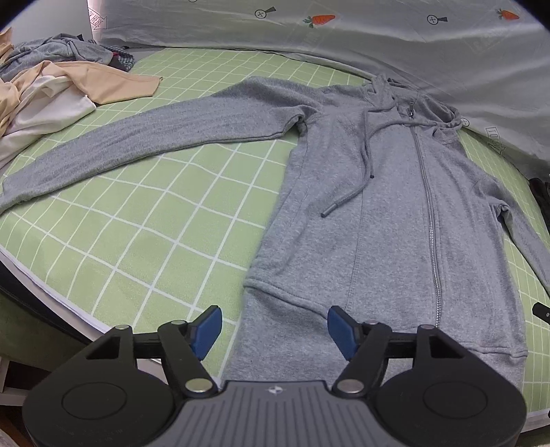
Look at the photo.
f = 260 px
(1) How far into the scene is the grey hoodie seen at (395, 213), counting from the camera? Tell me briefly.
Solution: Approximately 25.8 cm.
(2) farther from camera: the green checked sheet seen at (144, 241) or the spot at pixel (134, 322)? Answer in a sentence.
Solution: That's the green checked sheet seen at (144, 241).
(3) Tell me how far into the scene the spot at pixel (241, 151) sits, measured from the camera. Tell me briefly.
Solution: 28.8 cm from the camera.
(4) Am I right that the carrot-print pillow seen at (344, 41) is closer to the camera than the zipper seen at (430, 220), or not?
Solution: no
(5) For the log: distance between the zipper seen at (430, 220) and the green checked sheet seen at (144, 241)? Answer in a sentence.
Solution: I'd say 31.2 cm.
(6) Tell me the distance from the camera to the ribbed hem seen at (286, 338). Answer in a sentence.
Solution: It's roughly 18.3 cm from the lens.
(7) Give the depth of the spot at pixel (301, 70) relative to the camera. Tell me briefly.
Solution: Somewhere near 45.8 cm.
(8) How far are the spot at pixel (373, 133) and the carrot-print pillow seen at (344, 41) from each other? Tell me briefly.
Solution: Straight line: 34.4 cm.
